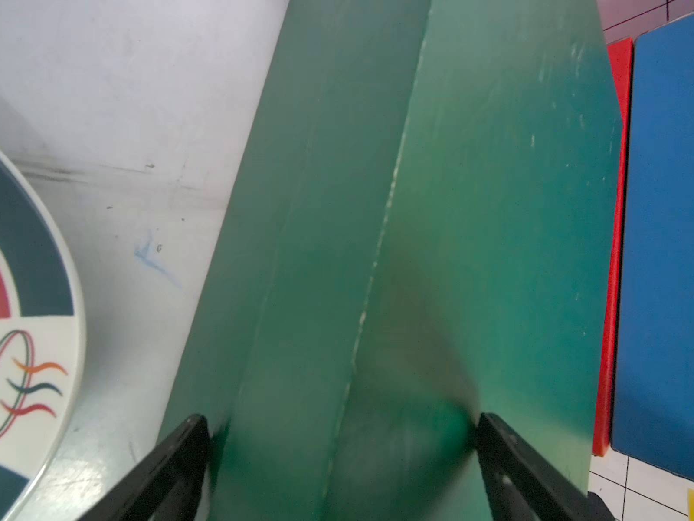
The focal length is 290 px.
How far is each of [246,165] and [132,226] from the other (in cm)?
5.7

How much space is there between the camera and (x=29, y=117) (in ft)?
0.330

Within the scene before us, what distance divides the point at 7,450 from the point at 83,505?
4.5 cm

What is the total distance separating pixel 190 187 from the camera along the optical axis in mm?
139

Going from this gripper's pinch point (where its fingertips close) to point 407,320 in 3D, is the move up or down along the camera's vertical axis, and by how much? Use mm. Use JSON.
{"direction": "up", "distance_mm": 37}

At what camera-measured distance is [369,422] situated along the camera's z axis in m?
0.065

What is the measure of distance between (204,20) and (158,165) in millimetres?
73

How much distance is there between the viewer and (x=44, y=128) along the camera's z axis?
103 millimetres

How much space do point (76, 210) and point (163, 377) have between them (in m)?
0.077

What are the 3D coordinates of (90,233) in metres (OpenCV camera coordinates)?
(-0.105, -0.010, 0.113)

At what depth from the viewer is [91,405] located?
0.380 feet

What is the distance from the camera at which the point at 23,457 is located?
0.296 ft

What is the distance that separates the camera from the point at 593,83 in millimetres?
192

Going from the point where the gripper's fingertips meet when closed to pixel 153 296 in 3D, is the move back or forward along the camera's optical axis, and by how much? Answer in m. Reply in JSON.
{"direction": "forward", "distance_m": 0.034}

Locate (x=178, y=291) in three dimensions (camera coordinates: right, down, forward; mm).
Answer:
(-82, 14, 137)

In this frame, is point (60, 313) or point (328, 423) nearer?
point (328, 423)

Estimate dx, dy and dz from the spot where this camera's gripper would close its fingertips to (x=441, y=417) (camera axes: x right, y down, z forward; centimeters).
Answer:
(3.2, -0.9, -1.1)

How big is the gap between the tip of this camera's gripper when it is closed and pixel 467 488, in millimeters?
47

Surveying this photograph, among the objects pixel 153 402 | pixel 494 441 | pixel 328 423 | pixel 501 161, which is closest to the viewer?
pixel 328 423

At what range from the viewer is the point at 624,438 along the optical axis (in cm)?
25.4

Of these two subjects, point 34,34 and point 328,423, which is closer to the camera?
point 328,423

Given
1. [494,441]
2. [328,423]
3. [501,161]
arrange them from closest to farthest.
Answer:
1. [328,423]
2. [494,441]
3. [501,161]

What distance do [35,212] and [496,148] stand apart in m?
0.157

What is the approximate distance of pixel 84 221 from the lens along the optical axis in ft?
0.367

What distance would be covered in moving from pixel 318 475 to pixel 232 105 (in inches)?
6.28

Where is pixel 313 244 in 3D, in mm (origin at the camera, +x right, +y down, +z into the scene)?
(-9, -4, 81)
